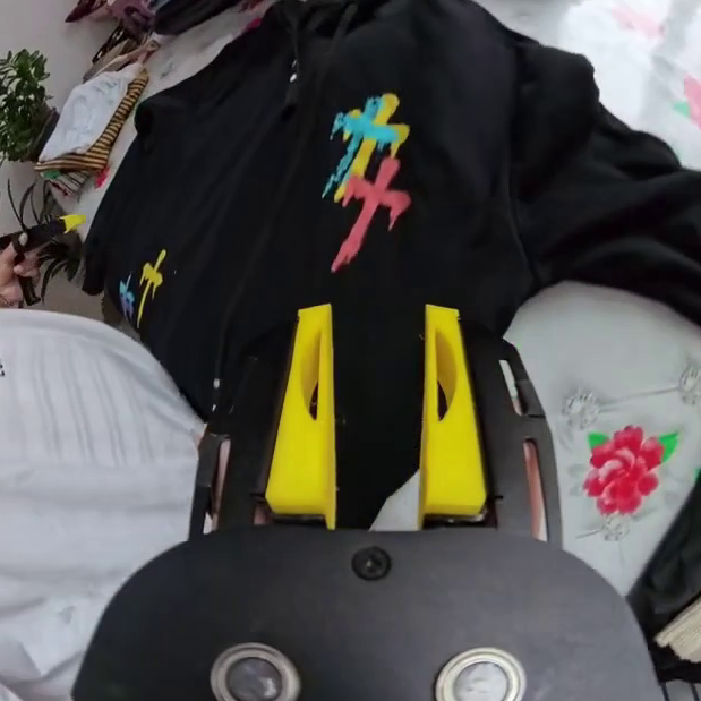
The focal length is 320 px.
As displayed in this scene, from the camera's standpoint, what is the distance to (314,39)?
0.315 m

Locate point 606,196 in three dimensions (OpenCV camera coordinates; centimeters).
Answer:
(21.0, -12.0, 18.7)

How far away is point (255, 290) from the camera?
33.8 cm

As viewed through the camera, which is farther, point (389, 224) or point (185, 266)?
point (185, 266)

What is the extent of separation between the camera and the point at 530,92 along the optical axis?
0.677 feet

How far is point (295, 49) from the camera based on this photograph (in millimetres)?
332

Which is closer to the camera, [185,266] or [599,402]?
[599,402]

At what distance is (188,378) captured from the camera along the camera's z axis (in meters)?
0.374

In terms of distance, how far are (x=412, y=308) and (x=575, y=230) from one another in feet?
0.494

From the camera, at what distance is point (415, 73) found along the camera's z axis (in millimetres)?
268

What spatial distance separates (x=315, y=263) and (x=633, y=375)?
1.042ft

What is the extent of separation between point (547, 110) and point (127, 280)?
0.631m

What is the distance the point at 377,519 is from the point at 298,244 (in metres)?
0.289

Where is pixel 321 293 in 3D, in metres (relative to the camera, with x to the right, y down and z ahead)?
(-0.029, -0.055, 0.304)

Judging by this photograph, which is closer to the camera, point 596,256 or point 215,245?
point 596,256

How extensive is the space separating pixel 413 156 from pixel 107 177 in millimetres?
779

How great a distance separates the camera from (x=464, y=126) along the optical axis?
0.247 metres

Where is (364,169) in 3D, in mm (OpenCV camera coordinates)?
(13, -183, 289)

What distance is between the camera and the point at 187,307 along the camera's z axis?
1.245ft

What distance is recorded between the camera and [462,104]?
0.248 metres

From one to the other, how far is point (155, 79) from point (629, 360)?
1.094m
